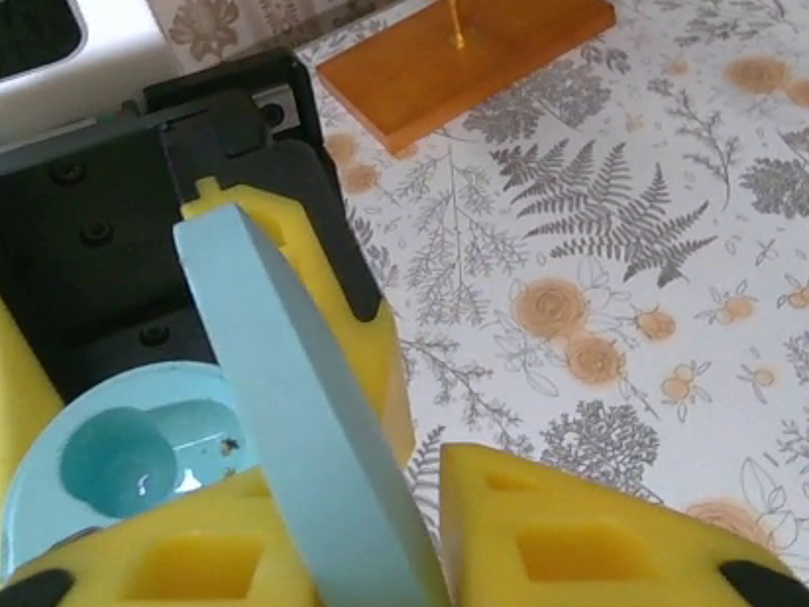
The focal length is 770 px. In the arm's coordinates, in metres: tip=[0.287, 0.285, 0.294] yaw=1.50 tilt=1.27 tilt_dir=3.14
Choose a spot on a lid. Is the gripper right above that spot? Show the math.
Lid: pixel (299, 407)
Going straight down, the gripper lands at: (392, 482)
Error right in the image ~ -0.002 m
Error up in the image ~ -0.007 m (measured parallel to the ground, though from here the point appears above the landing spot)
Image right, in the arm's axes = (cos(yaw), sin(yaw)) = (cos(1.50), sin(1.50)) = (0.071, 0.997)
Image up, in the arm's axes = (-sin(yaw), cos(yaw)) = (-0.997, 0.071)
Move = error right * image right + error up * image up = -0.002 * (0.071, 0.997) + (-0.007) * (-0.997, 0.071) = (0.007, -0.002) m
New position = tip + move = (0.287, 0.285) + (0.007, -0.002) = (0.294, 0.283) m
Length of the move = sqrt(0.007**2 + (-0.002)**2) = 0.007 m
Lined up (within 0.02 m)? 0.007 < 0.02, so yes
